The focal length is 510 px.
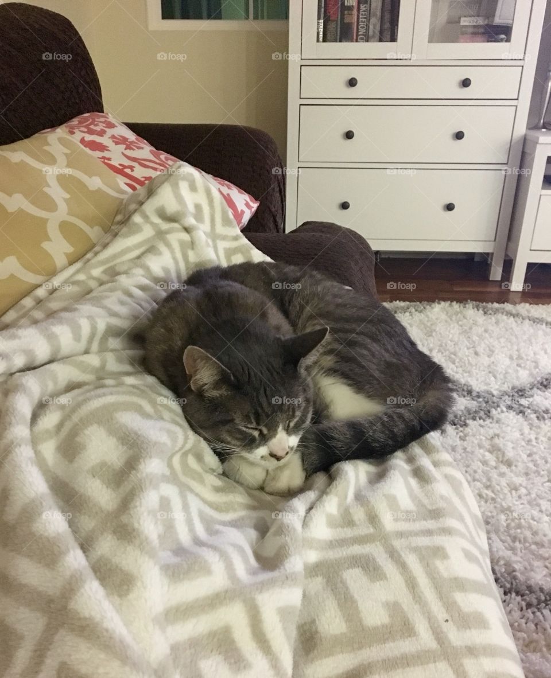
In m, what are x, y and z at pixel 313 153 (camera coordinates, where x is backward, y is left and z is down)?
(-2.47, -0.18, -0.90)

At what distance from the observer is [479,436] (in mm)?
1383

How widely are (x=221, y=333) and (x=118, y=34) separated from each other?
253cm

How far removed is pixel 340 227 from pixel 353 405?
0.74m

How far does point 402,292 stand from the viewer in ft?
8.26

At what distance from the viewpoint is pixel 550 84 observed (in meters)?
2.49

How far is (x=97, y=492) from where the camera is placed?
1.99 ft

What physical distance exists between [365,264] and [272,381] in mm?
682

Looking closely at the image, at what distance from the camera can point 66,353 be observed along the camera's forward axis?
80 cm

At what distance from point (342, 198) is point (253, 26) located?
42.0 inches

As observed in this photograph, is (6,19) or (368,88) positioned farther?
(368,88)

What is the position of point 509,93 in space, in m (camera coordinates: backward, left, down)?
(-2.32, -1.07, -1.12)

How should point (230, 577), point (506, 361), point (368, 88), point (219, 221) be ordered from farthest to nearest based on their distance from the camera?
point (368, 88) > point (506, 361) > point (219, 221) > point (230, 577)

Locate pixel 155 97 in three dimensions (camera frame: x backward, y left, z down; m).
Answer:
(-2.88, 0.68, -1.37)

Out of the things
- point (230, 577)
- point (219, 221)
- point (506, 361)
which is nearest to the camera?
point (230, 577)

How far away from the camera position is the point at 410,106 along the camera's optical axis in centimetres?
237

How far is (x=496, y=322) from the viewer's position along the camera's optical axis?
6.84ft

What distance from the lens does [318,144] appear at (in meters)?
2.46

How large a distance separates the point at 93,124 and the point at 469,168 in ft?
5.99

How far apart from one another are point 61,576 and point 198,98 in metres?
2.87

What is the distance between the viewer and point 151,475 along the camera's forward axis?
2.07 ft

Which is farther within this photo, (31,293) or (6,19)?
(6,19)

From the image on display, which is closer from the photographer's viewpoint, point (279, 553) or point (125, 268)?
point (279, 553)
